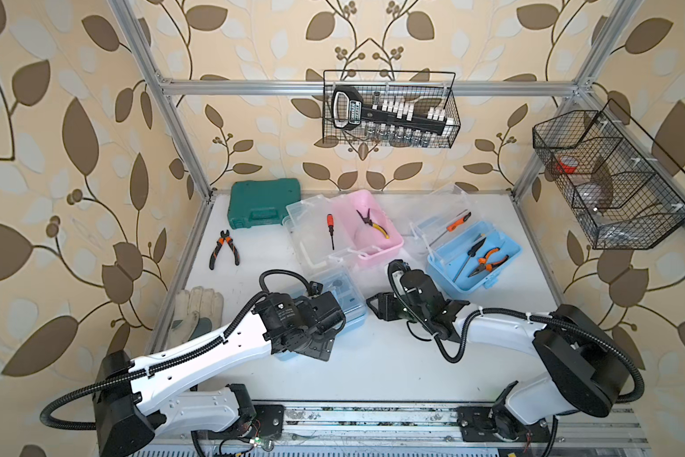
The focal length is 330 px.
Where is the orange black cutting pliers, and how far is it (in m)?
(225, 237), 1.085 m
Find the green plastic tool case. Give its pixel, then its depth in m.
(252, 202), 1.144 m
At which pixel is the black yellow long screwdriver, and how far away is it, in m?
(471, 253), 1.041 m
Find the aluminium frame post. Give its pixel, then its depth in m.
(149, 62), 0.875 m
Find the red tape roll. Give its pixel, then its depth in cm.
(567, 164), 82.0 cm
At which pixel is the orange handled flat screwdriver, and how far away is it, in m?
(458, 222), 1.004 m
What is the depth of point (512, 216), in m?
1.167
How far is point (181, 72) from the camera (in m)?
0.918
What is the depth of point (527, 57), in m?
0.877
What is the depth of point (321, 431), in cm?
74.5
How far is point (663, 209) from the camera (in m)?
0.663
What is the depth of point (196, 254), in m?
1.064
